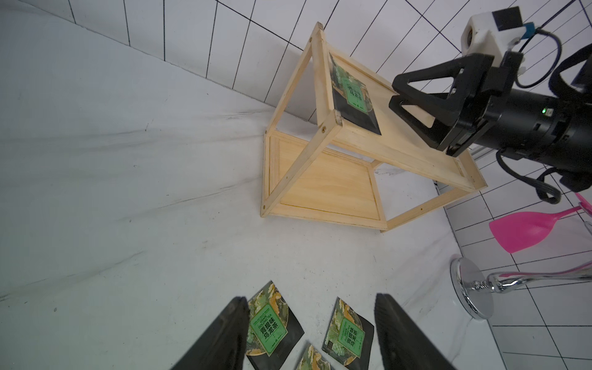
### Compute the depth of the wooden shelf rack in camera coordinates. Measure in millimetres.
464

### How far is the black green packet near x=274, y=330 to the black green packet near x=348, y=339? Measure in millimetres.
135

